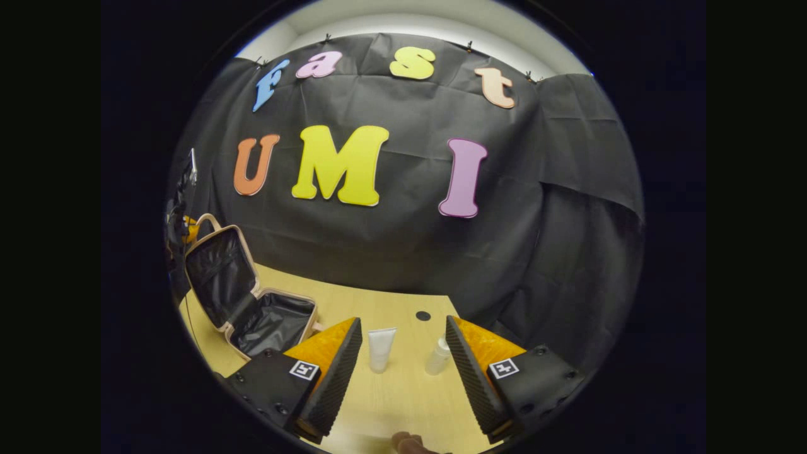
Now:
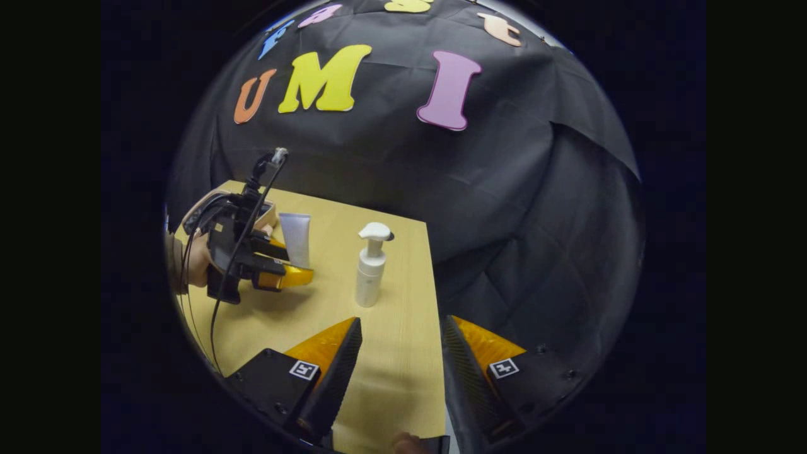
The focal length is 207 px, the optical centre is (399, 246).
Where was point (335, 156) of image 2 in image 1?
[362, 248]
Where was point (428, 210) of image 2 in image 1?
[448, 284]
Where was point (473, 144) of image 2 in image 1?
[481, 222]
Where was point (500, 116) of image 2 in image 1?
[499, 192]
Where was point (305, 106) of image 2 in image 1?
[325, 195]
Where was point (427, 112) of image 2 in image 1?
[447, 206]
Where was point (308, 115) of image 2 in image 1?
[330, 206]
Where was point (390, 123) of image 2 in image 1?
[413, 214]
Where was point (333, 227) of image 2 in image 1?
[379, 318]
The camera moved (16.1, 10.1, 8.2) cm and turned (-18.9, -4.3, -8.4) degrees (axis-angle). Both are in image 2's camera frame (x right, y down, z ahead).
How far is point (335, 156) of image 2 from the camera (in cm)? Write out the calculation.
In image 1: (362, 248)
Lens distortion: too large to triangulate
Depth by eye ≈ 62.9 cm
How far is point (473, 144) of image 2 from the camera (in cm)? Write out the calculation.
In image 1: (481, 222)
Lens distortion: too large to triangulate
Depth by eye ≈ 59.3 cm
